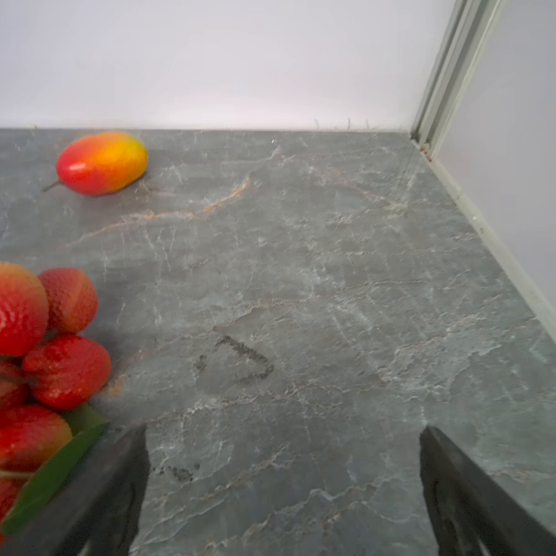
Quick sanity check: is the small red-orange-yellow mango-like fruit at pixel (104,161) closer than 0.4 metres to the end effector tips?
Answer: yes
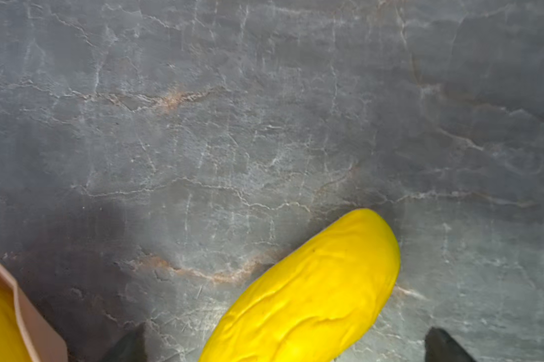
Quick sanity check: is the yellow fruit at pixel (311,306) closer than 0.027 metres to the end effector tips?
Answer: no
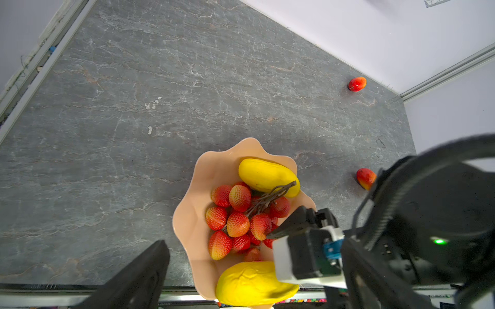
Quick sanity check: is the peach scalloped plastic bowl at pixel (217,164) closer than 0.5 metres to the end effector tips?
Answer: yes
